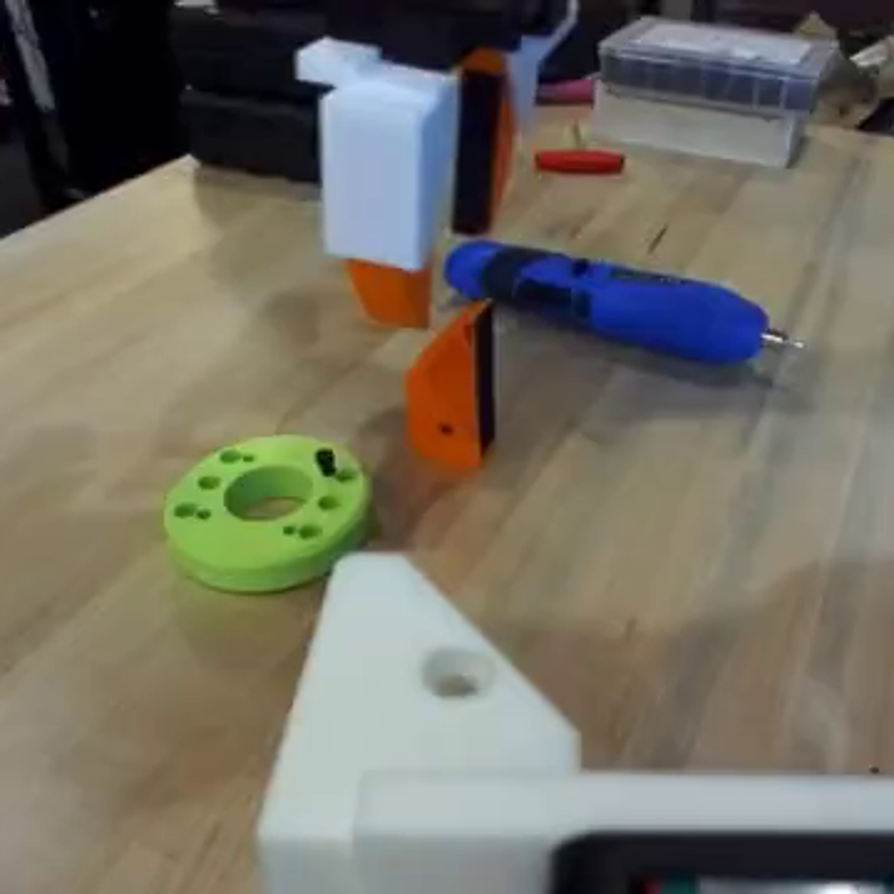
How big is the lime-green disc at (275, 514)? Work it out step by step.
Actual size ≈ 8.6 cm
Edges: (165, 514), (366, 514)
Size in the image = 366 − 165 = 201 px
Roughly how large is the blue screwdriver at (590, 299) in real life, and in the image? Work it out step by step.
Actual size ≈ 22.7 cm
Edges: (446, 271), (799, 341)
Size in the image = √((799 − 446)² + (341 − 271)²) = 360 px
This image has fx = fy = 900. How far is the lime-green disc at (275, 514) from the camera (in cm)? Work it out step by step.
Distance from the camera = focal length × actual size / size in the image = 900 × 8.6 / 201 = 38.5 cm
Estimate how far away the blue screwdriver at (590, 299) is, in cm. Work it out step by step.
Distance from the camera = focal length × actual size / size in the image = 900 × 22.7 / 360 = 56.8 cm
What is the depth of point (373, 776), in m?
0.105
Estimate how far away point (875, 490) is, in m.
0.454
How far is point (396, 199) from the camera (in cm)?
28.2
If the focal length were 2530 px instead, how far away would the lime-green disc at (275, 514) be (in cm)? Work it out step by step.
Distance from the camera = focal length × actual size / size in the image = 2530 × 8.6 / 201 = 108.2 cm
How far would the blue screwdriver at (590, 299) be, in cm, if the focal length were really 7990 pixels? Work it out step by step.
Distance from the camera = focal length × actual size / size in the image = 7990 × 22.7 / 360 = 503.8 cm
